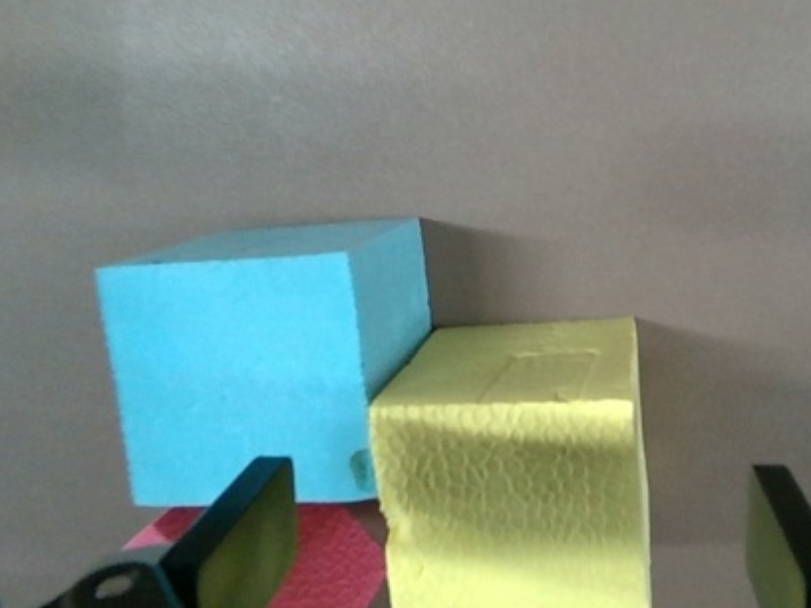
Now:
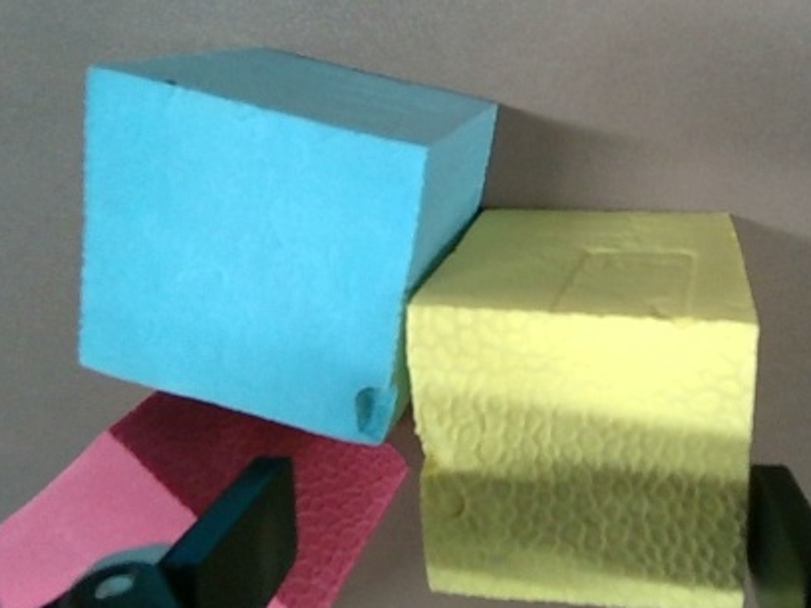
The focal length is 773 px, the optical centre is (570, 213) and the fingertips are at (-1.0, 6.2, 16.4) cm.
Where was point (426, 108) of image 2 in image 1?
[360, 230]
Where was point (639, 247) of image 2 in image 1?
[555, 349]
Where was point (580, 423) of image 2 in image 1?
[507, 490]
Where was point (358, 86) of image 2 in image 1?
[313, 231]
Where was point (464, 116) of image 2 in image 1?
[387, 227]
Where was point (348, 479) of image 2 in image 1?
[341, 573]
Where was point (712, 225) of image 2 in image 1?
[618, 327]
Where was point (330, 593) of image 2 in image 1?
out of view
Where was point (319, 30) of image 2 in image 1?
[296, 193]
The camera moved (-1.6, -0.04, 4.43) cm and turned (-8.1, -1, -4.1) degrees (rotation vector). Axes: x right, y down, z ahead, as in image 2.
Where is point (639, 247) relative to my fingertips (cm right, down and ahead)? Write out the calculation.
Match in image 1: (555, 349)
Lens distortion: small
With the camera's turn undone = (555, 349) rotated by (8.1, 1, 4.1) degrees = (563, 238)
Shift in x = 563 − 639 = -76 px
Pixels from centre = 563 − 570 = -7 px
Depth = (focal length × move right − pixels from centre × move ahead) / shift = (773 × (-1.6) − (-7) × 4.43) / (-76) = (-1236.8 − (-31.01)) / (-76) = -1205.79 / (-76) = 15.9 cm
Right of the camera = (x − centre x) × depth / focal length = (639 − 570) × 15.9 / 773 = 1.4 cm
Down from the camera = (y − centre y) × depth / focal length = (247 − 213) × 15.9 / 773 = 0.7 cm
Offset = (right, down, depth) − fingertips = (1.4, 0.7, 15.9) − (-1.0, 6.2, 16.4) = (2.4, -5.5, -0.5) cm
Between the fingers? no
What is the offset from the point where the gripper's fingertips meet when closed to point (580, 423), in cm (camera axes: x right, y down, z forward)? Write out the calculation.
Match in image 1: (507, 490)
Lens distortion: small
With the camera's turn undone = (507, 490) rotated by (8.1, 1, 4.1) degrees = (508, 367)
Shift in x = 508 − 580 = -72 px
Pixels from centre = 508 − 570 = -62 px
Depth = (focal length × move right − pixels from centre × move ahead) / shift = (773 × (-1.6) − (-62) × 4.43) / (-72) = (-1236.8 − (-274.66)) / (-72) = -962.14 / (-72) = 13.4 cm
Right of the camera = (x − centre x) × depth / focal length = (580 − 570) × 13.4 / 773 = 0.2 cm
Down from the camera = (y − centre y) × depth / focal length = (423 − 213) × 13.4 / 773 = 3.6 cm
Offset = (right, down, depth) − fingertips = (0.2, 3.6, 13.4) − (-1.0, 6.2, 16.4) = (1.2, -2.6, -3.0) cm
Between the fingers? no
